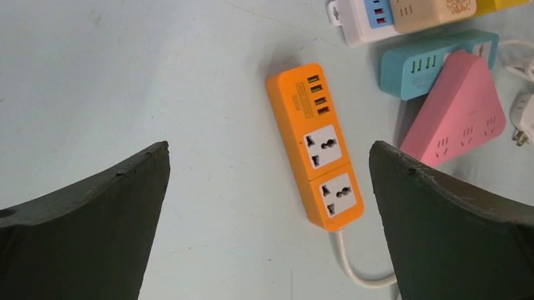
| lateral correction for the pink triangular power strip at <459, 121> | Right. |
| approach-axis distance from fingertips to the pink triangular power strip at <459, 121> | 151 millimeters. |
